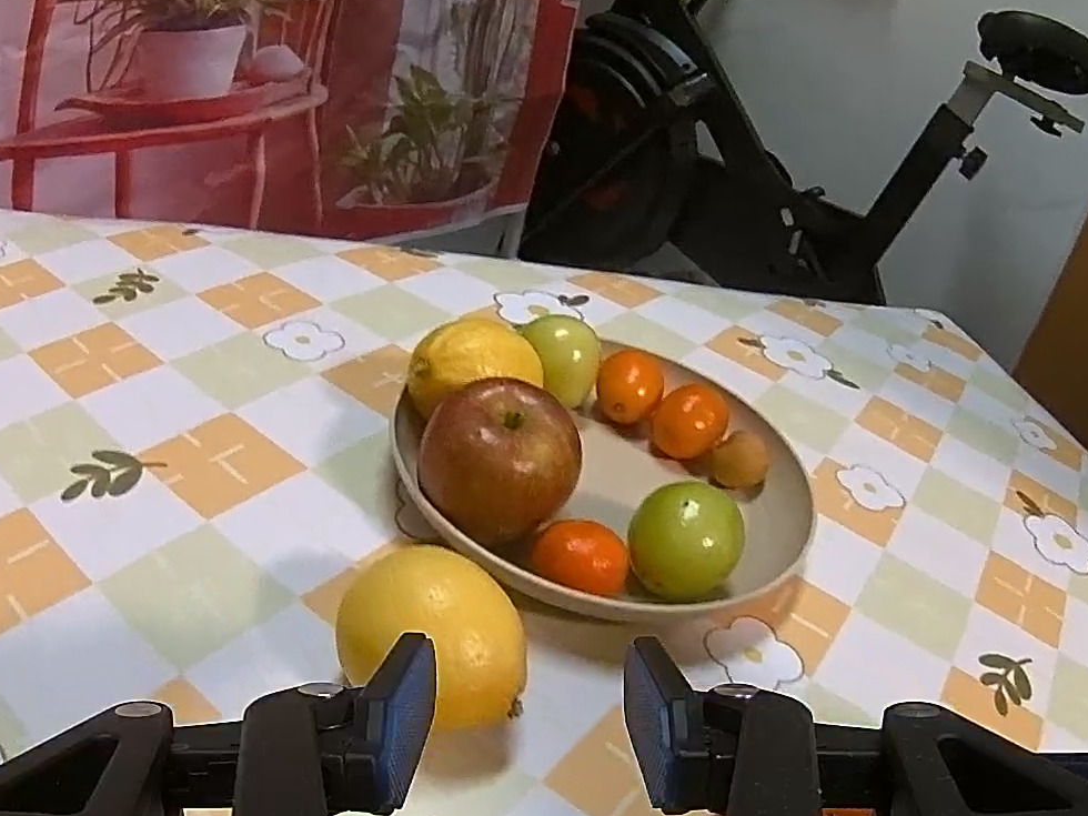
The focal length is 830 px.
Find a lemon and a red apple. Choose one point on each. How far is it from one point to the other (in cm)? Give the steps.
Lemon: pixel (433, 592), depth ≈ 24.6 cm
Red apple: pixel (501, 452), depth ≈ 30.2 cm
Offset in the image plane ≈ 4.6 cm
Depth offset = 30.2 − 24.6 = 5.6 cm
Total distance = √(offset in the image plane² + depth offset²) = √(4.6² + 5.6²) = 7.2 cm
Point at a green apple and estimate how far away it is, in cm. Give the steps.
Pixel: (686, 532)
Edge pixels: (686, 480), (686, 601)
Size in the image = 601 − 480 = 121 px
Physical size ≈ 4.7 cm
Distance = focal length × physical size ÷ size in the image = 830 × 4.7 ÷ 121 = 32.2 cm
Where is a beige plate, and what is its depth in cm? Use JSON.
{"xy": [625, 472], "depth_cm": 39.8}
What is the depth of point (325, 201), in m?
1.106
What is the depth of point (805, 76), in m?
1.423
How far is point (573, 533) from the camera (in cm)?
30.9
